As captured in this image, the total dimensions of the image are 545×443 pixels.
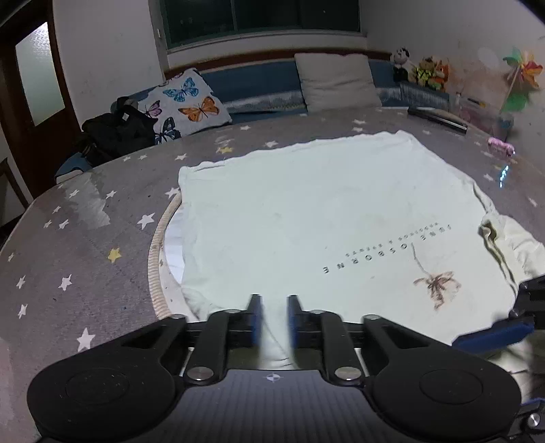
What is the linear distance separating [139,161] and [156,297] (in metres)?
0.346

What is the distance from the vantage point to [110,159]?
107.3 centimetres

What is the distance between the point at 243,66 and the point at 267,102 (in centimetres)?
31.9

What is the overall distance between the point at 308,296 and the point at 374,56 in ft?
8.312

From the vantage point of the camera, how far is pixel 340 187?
28.8cm

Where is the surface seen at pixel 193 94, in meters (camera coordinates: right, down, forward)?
(-0.492, -0.882, 1.307)

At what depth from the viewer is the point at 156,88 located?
4.224 feet

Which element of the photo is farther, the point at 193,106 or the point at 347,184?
the point at 193,106

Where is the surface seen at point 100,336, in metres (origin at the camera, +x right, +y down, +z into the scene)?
(-0.150, 0.084, 0.170)

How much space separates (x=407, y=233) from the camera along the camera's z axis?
222 millimetres

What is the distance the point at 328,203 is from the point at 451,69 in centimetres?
199.1

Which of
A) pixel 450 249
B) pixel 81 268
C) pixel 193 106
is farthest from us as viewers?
pixel 193 106

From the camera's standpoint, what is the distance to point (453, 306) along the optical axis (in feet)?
0.522

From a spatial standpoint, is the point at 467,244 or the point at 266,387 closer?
the point at 266,387

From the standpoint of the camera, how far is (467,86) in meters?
1.154

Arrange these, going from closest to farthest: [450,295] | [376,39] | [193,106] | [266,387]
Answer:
[266,387], [450,295], [193,106], [376,39]

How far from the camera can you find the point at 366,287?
187mm

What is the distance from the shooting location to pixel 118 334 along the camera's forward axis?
0.565 feet

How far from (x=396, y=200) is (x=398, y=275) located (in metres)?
0.108

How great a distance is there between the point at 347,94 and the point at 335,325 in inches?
72.09

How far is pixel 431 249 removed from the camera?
0.204 meters

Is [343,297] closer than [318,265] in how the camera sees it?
Yes

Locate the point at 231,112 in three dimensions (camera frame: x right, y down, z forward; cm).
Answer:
(-29.9, -87.3, 157.5)
